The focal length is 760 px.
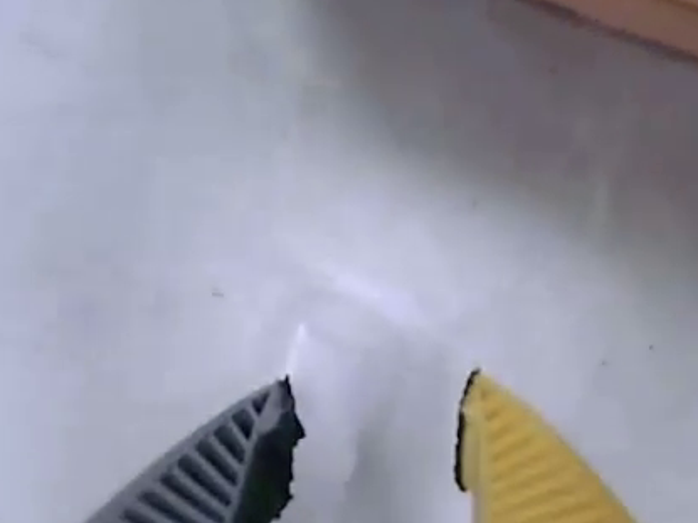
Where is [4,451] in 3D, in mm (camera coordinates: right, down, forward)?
(-78, 43, 171)

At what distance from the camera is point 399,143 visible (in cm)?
13.0

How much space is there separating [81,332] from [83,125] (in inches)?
1.69

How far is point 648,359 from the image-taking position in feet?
0.431

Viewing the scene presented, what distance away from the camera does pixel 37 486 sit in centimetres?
17.2

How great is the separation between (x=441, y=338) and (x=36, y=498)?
0.340 feet

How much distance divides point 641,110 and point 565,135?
0.012 metres

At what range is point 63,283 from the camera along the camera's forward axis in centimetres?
15.5

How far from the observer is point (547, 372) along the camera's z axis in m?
0.137

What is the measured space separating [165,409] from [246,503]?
59 mm

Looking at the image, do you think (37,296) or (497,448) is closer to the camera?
(497,448)

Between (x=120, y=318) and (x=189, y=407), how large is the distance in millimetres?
23

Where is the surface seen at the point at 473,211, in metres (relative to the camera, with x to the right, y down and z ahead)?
(0.022, -0.009, 0.131)

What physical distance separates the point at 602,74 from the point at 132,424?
11.5 cm

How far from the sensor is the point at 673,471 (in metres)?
0.137

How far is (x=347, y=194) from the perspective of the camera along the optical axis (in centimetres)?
13.6

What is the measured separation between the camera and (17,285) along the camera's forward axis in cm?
15.7

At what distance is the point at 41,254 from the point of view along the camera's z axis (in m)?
0.154

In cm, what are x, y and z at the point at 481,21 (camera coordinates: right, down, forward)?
(2.1, -3.8, 12.1)
